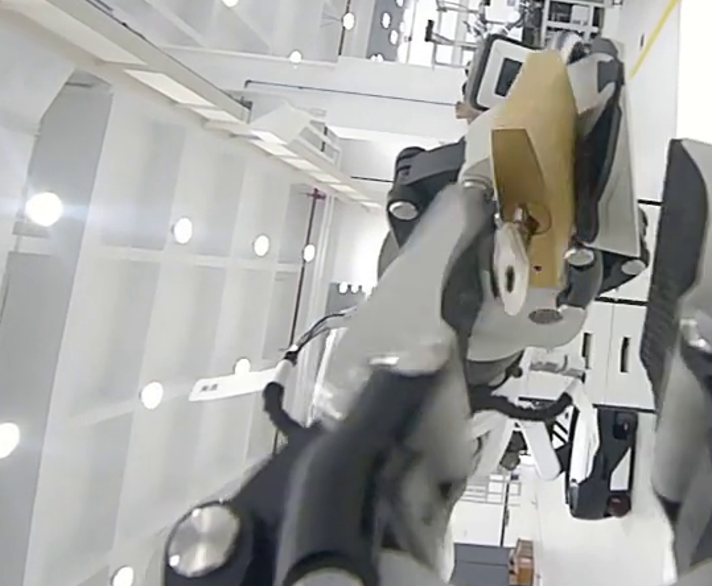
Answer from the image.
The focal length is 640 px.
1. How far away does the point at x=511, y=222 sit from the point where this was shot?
12.8 cm
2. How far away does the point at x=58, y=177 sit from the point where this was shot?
407.7 cm
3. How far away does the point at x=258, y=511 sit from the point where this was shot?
8.4 cm
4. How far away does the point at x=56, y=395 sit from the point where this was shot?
427.4 cm
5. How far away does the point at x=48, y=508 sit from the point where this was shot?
437.4 cm
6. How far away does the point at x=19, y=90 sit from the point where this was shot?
360.2 cm
